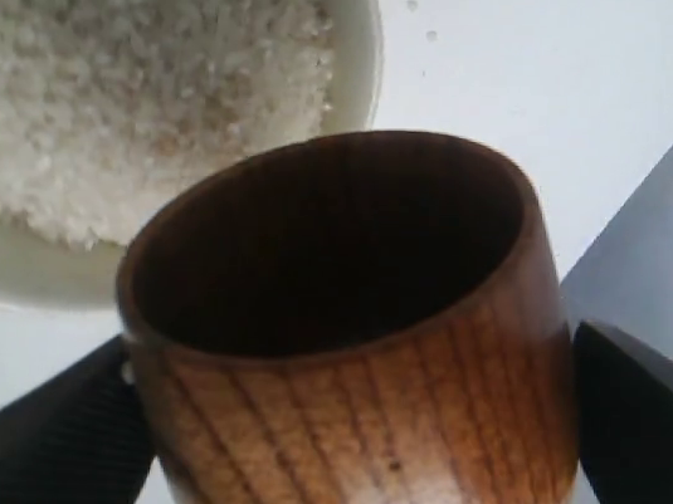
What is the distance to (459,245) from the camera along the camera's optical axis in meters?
0.120

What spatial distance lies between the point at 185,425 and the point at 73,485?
21 mm

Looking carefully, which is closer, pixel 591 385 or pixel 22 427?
pixel 22 427

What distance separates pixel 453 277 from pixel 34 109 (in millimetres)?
112

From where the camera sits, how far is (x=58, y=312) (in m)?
0.177

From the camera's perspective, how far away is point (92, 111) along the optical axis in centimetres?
16.3

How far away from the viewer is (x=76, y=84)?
0.157 metres

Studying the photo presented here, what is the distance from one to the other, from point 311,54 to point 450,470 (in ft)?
0.419

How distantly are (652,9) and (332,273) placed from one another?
243mm

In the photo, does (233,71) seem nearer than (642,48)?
Yes

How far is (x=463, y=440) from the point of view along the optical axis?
7.9cm

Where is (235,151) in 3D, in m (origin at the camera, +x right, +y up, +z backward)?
(-0.030, 0.030, -0.186)

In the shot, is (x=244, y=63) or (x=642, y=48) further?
(x=642, y=48)

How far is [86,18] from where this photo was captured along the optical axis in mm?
148

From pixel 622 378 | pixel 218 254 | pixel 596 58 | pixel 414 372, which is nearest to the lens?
pixel 414 372

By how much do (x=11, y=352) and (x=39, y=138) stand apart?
147 mm

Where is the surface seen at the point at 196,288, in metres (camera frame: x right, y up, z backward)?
(-0.026, -0.007, -0.117)

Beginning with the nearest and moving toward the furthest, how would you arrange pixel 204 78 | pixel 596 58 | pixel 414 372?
pixel 414 372 < pixel 204 78 < pixel 596 58

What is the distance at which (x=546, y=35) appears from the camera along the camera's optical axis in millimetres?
264

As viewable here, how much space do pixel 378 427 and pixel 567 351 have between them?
40 millimetres

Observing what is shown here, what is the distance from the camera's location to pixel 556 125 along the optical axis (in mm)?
308

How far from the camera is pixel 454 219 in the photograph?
11.8 cm

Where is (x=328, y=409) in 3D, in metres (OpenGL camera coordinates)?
(-0.001, -0.018, -0.072)
